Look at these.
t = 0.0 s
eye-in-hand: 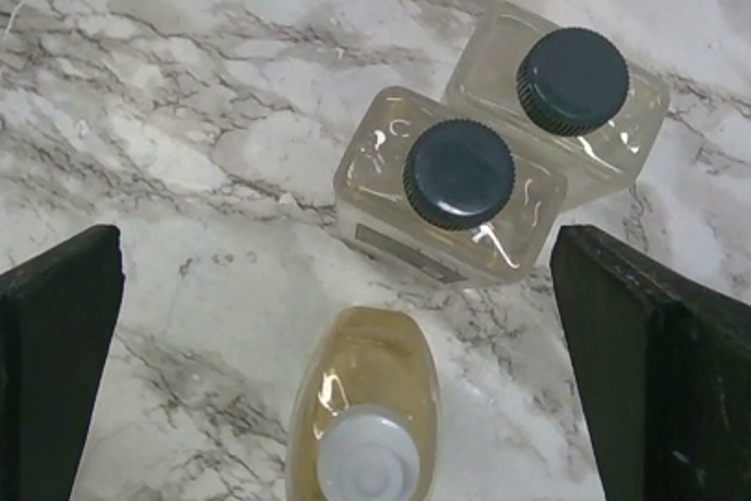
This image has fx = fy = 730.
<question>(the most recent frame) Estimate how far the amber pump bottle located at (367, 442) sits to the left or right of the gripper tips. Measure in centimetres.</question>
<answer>0.5 cm to the right.</answer>
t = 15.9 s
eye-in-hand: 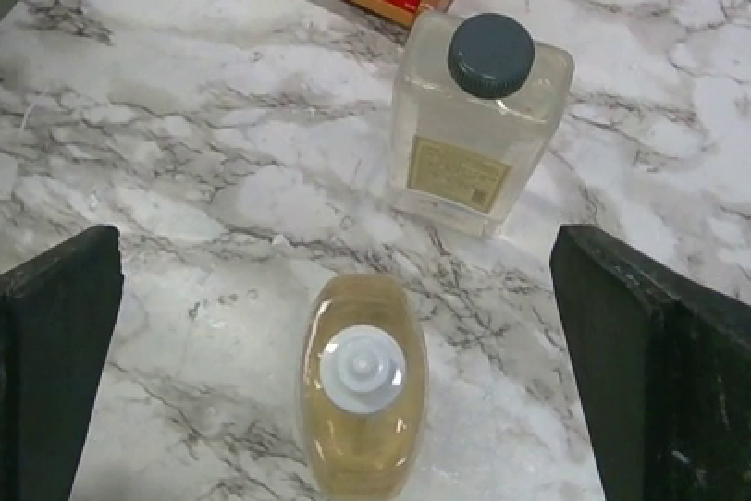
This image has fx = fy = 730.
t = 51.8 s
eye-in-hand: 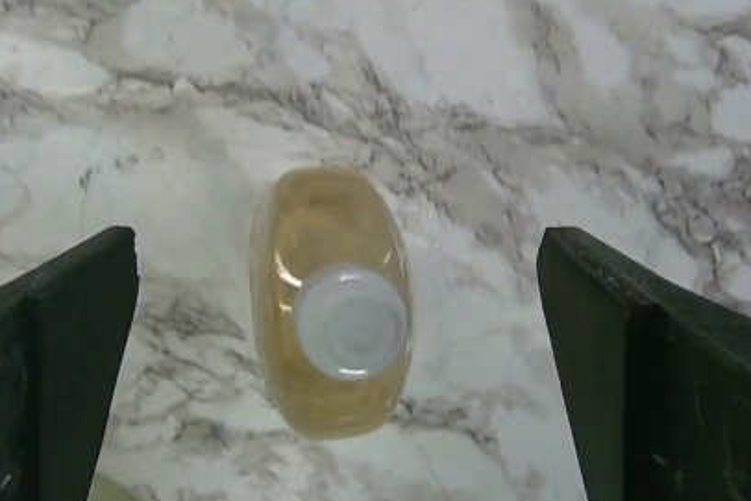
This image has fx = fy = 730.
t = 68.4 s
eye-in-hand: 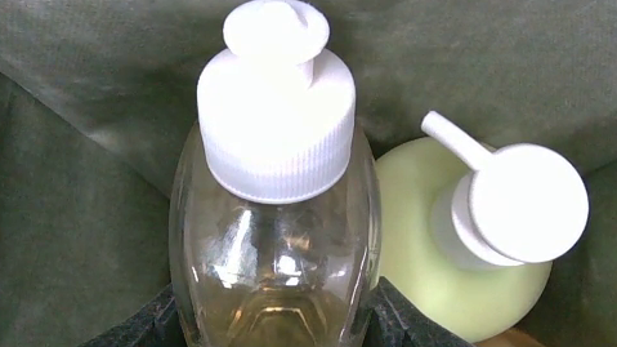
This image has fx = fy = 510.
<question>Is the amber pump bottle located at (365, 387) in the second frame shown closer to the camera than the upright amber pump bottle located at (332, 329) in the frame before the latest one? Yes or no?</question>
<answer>No.</answer>
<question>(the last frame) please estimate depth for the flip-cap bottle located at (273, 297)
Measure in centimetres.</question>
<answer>9.9 cm.</answer>
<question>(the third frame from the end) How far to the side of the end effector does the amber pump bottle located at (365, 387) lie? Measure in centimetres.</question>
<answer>0.5 cm to the right.</answer>
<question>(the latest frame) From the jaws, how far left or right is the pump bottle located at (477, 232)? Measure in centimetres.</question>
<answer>5.0 cm to the right.</answer>
